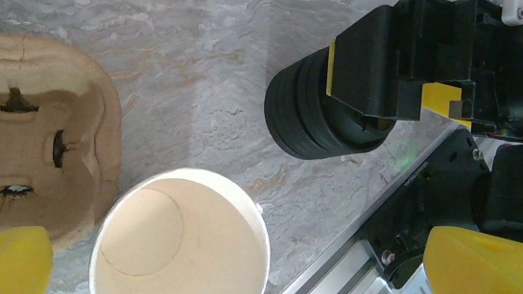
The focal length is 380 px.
[request] Is the cardboard cup carrier at <7, 135> placed to the right of the hand? Write 1 for yes and 0 for no.
[reply] 0
[request] From the camera's view, to reach the single lidless cream paper cup at <179, 260>, which way must the cardboard cup carrier at <7, 135> travel horizontally?
[reply] Right.
[request] Is advancing the gripper 3.2 in too little to take its fingertips up to the cardboard cup carrier at <7, 135>? Write 1 for yes and 0 for no.
[reply] 1
[request] Does the cardboard cup carrier at <7, 135> need to move down or up in the image so that it reaches the single lidless cream paper cup at <179, 260>?
[reply] Down.
